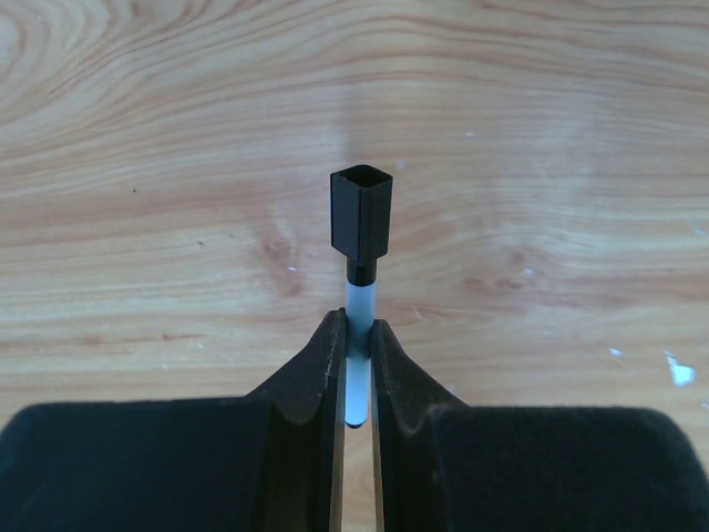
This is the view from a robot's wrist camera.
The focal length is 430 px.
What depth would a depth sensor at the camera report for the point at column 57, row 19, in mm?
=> 149 mm
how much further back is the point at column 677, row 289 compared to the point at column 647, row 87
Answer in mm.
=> 24 mm
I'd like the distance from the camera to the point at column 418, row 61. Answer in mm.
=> 141 mm
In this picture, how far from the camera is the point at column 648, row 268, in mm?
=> 159 mm
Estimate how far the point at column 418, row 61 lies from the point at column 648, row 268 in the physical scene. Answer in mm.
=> 113 mm
